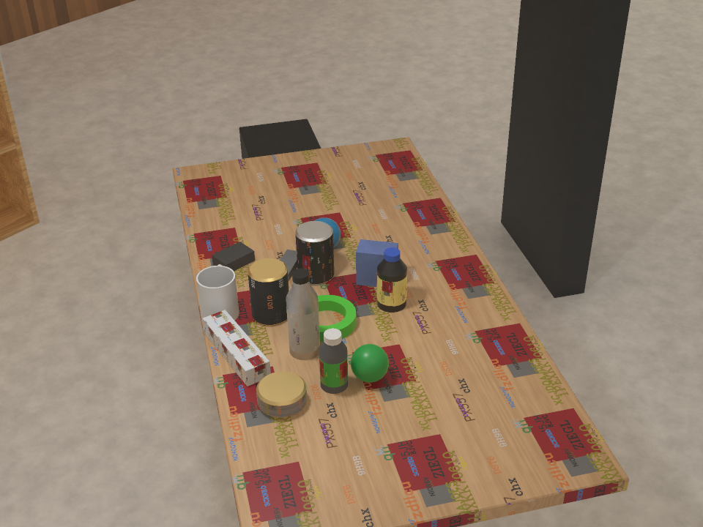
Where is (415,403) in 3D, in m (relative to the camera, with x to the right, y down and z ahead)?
(0.109, 0.239, 1.608)

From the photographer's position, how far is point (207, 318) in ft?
5.732

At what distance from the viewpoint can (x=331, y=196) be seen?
2169 mm

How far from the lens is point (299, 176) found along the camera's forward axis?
2246 mm

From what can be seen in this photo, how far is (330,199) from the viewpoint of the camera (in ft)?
7.082

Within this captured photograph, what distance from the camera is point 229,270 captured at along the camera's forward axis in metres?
1.788

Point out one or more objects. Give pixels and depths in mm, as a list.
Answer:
- box (234, 256): 1931 mm
- bottle (333, 362): 1590 mm

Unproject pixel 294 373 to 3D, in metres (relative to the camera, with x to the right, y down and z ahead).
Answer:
(-0.099, 0.189, 1.622)

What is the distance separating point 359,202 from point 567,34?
930 millimetres

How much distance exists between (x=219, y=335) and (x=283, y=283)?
0.150 m

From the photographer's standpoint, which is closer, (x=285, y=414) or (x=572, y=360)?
(x=285, y=414)

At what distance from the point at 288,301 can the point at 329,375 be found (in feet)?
0.488

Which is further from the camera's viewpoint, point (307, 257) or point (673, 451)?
point (673, 451)

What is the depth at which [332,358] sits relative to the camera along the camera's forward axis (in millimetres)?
1585

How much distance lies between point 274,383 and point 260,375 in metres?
0.059

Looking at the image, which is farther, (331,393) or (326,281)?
(326,281)

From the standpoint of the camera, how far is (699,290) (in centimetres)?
306.0

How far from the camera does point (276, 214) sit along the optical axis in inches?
83.00
